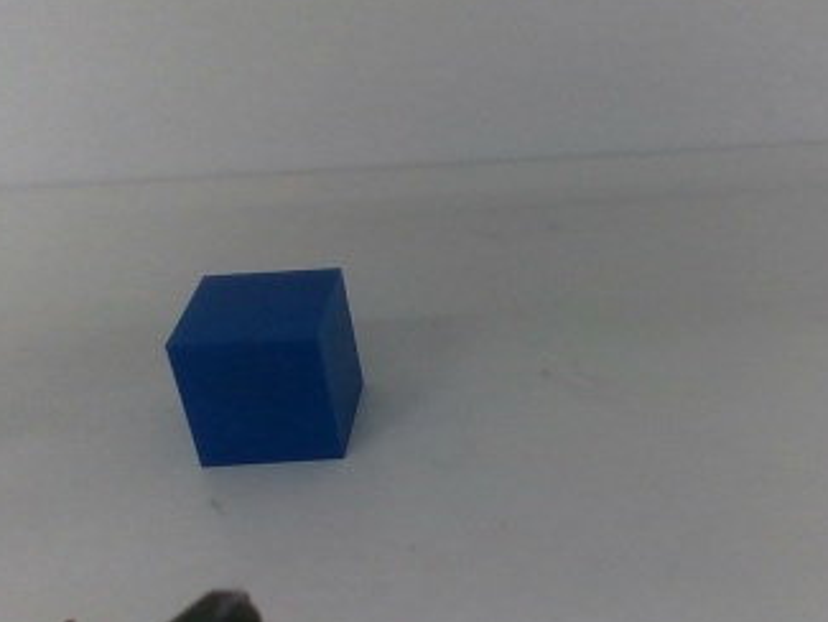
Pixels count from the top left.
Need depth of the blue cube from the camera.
15.1 inches
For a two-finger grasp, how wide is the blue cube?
2.7 inches
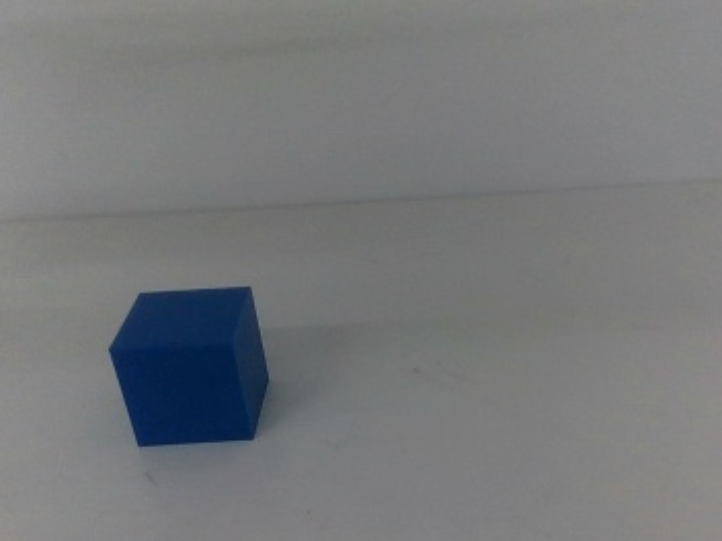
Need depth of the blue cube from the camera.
15.1 inches
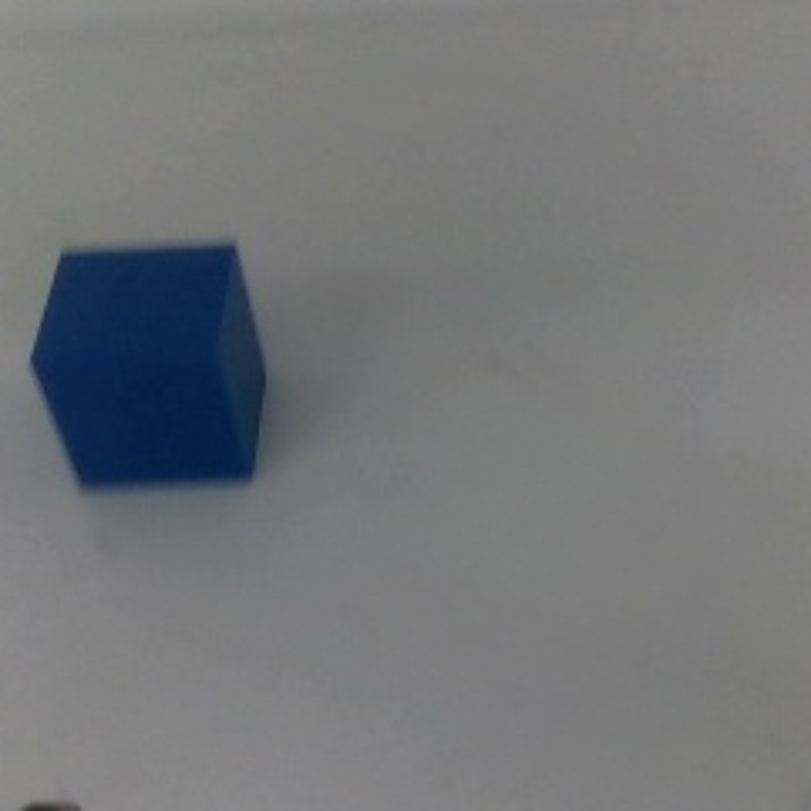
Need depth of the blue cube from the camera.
15.8 inches
